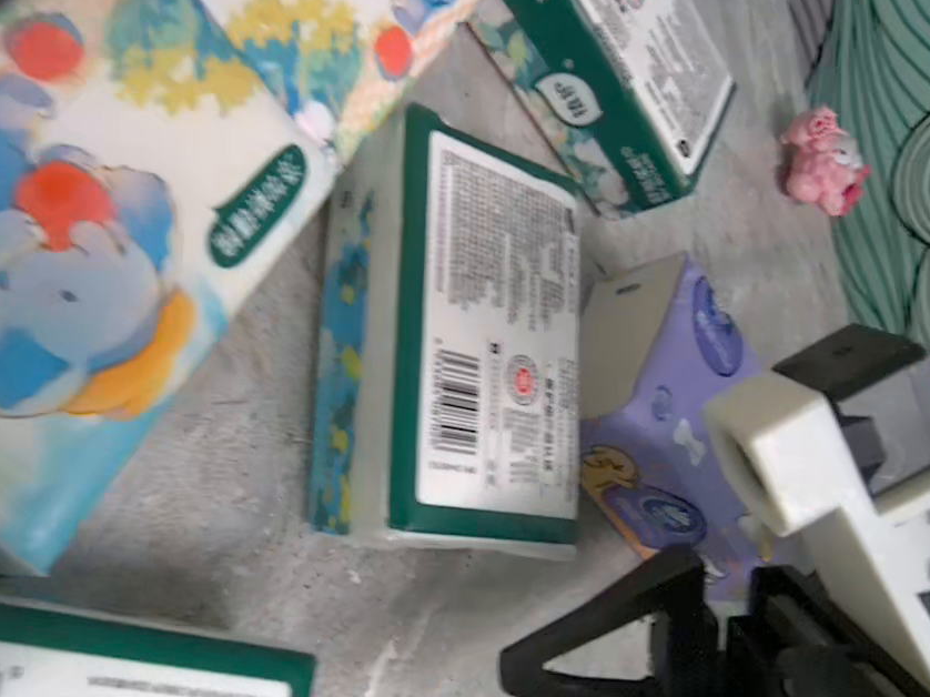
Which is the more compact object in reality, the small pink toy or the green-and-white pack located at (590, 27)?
The small pink toy.
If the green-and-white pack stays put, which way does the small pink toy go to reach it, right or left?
Left.
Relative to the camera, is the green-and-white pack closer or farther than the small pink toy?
Closer.
